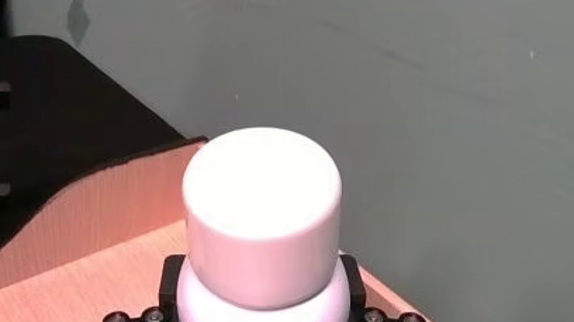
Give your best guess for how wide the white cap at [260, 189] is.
3.2 centimetres
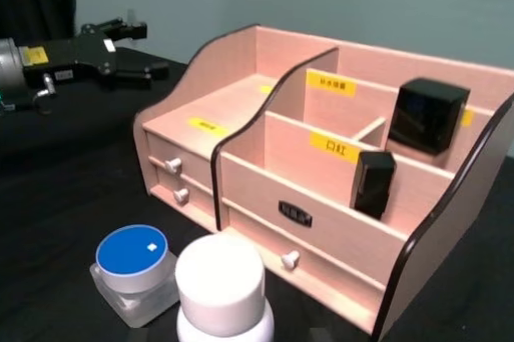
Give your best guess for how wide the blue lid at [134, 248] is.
5.4 centimetres
